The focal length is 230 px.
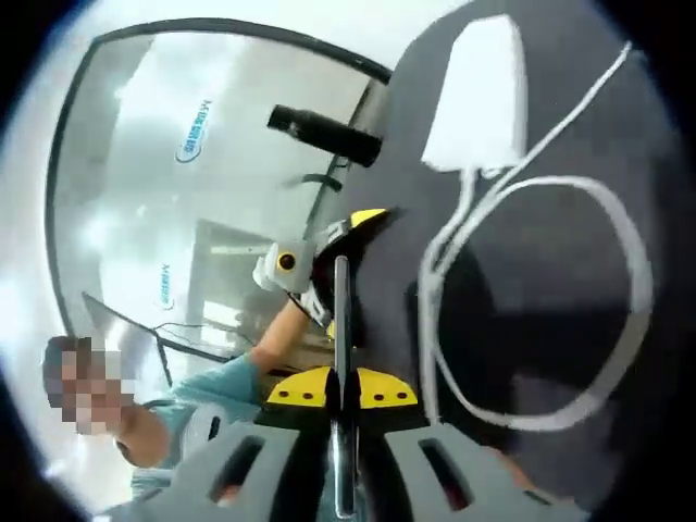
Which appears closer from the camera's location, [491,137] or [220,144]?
[491,137]

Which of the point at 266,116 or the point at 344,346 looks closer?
the point at 344,346

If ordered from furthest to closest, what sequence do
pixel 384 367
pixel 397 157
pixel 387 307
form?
1. pixel 397 157
2. pixel 387 307
3. pixel 384 367

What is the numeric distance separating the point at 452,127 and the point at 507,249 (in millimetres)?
113

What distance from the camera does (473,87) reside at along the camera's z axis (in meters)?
0.138

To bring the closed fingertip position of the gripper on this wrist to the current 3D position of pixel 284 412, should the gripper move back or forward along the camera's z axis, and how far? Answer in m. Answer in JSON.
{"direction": "back", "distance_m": 0.062}

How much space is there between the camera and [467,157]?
15.9 cm

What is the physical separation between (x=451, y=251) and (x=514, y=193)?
7.3cm

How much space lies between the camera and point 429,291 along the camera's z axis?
18.8 cm

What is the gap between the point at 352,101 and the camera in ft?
2.276

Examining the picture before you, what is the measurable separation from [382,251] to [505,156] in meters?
0.193

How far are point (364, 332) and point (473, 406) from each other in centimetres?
17.2

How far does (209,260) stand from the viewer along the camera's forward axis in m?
0.791

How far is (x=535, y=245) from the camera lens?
0.108 metres

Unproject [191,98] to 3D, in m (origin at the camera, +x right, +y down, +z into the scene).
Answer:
(-0.549, -0.575, 0.525)

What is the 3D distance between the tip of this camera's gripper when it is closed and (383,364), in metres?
0.108

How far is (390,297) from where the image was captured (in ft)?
0.805

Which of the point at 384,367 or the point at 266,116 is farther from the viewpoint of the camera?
the point at 266,116

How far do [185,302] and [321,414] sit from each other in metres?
1.034

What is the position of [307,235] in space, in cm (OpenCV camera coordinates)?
(-14.9, -9.3, 86.8)

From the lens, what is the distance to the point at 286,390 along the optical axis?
81 millimetres

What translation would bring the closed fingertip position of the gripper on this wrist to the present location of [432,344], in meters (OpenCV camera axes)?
(0.058, 0.012, 0.039)

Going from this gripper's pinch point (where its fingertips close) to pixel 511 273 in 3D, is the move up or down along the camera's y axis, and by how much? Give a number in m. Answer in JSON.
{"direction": "up", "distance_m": 0.046}

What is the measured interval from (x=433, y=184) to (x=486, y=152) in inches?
3.58

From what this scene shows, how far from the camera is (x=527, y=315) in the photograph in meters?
0.103

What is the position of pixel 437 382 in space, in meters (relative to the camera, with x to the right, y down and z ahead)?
(0.070, 0.094, 0.149)

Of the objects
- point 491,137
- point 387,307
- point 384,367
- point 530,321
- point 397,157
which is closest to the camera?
point 530,321
